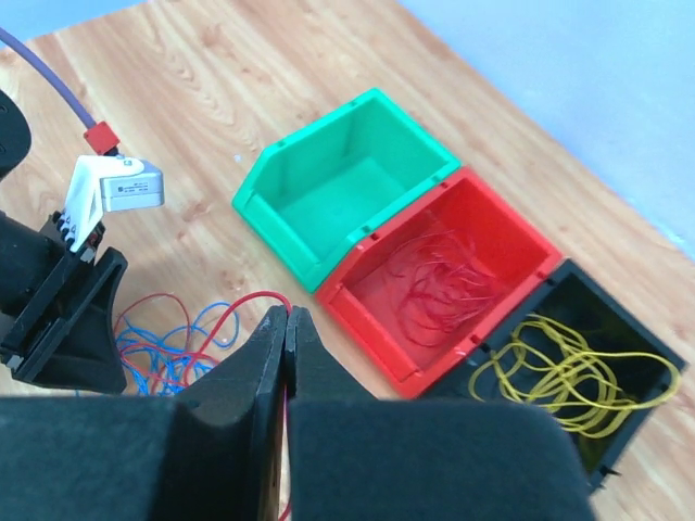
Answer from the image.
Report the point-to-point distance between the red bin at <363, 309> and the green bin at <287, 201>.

15.4 cm

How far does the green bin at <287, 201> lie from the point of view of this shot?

48.1 cm

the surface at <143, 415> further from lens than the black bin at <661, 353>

no

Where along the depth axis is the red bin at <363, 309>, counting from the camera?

39.5 cm

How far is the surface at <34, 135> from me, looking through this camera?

46.9 cm

